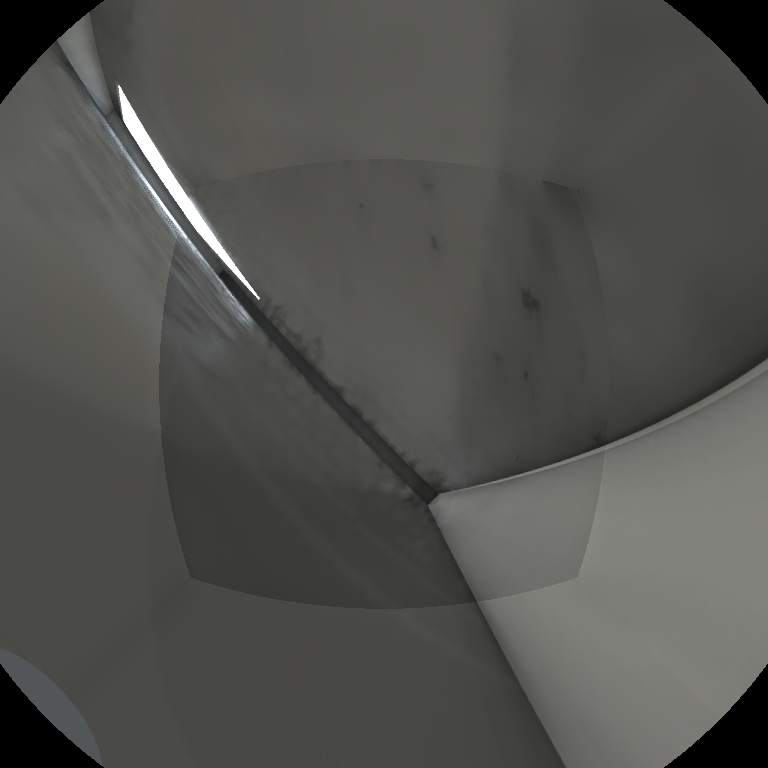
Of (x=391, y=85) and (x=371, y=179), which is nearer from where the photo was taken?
(x=391, y=85)

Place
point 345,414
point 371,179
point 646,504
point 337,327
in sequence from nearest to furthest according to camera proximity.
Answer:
point 646,504, point 371,179, point 337,327, point 345,414

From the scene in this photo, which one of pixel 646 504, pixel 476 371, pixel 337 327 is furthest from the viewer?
pixel 337 327

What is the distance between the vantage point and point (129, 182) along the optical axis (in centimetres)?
16.4

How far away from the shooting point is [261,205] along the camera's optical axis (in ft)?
0.813

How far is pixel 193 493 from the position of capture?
26 mm

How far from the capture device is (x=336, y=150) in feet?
0.351

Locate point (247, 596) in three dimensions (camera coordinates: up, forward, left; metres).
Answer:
(-0.020, 0.020, 0.013)

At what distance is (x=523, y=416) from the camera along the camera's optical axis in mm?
169

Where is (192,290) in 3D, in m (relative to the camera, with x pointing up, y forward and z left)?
(0.057, 0.142, 0.117)

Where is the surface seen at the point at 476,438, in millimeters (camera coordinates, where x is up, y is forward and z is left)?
(-56, 282, -95)

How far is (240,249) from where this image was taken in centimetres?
61.2

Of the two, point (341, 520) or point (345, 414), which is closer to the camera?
point (341, 520)

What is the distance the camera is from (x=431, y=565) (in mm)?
106

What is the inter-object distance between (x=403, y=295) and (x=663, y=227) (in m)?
0.154

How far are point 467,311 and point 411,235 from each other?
4.7cm

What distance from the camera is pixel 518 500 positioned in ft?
0.614

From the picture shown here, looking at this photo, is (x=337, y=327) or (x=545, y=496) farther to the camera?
(x=337, y=327)

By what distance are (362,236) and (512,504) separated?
0.218 meters

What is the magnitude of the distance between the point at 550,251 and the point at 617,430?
0.288ft

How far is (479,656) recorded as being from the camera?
43mm

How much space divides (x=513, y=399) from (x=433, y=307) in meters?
0.075

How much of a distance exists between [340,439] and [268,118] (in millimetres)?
291
